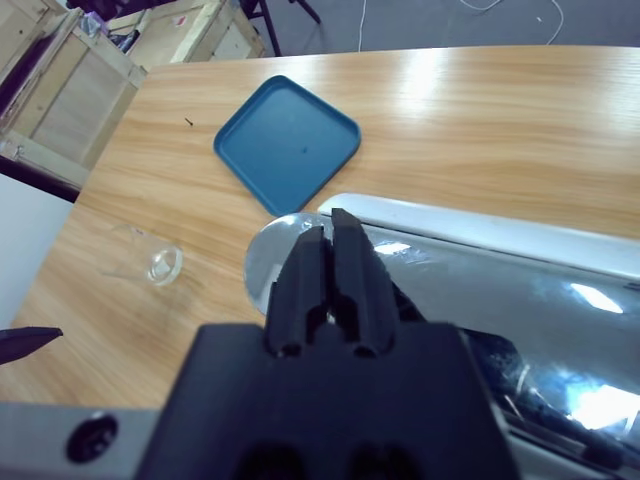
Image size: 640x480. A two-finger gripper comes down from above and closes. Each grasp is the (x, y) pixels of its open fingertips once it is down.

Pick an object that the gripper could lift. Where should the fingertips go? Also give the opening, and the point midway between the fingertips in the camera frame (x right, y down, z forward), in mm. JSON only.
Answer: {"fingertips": [[122, 281], [142, 228]], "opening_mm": 90, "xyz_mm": [-314, 1, 475]}

